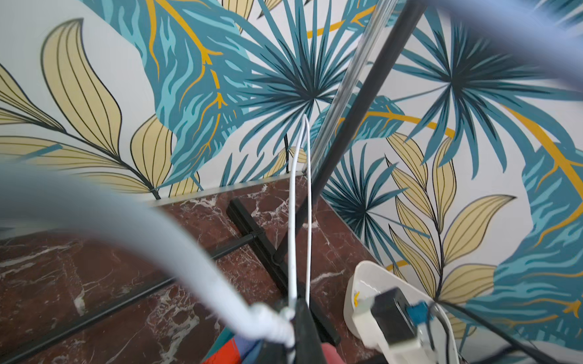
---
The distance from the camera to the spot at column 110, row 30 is 339 millimetres.
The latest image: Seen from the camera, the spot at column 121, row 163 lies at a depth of 468 millimetres.
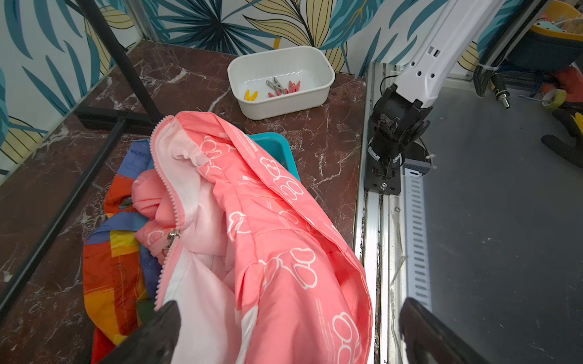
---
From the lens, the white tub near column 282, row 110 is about 534 millimetres away.
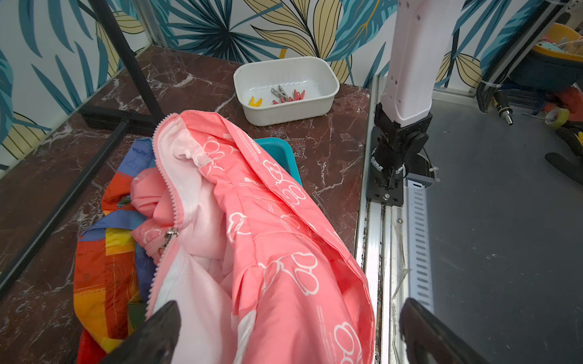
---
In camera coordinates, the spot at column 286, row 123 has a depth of 557 millimetres.
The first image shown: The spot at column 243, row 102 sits 554 millimetres from the camera.
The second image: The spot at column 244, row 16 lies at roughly 640 millimetres from the camera.
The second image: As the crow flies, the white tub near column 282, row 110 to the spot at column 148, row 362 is 509 millimetres.
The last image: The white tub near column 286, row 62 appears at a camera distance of 588 millimetres.
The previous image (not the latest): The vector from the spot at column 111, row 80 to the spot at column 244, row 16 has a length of 405 millimetres.
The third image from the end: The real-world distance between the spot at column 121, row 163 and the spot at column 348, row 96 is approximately 648 millimetres.
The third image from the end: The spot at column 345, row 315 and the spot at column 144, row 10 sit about 654 millimetres from each other.
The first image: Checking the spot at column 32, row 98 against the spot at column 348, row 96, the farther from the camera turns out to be the spot at column 348, row 96.
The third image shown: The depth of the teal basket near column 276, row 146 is 382 millimetres.
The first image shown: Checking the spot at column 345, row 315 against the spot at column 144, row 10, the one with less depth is the spot at column 144, row 10.
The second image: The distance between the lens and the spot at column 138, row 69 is 629 millimetres.
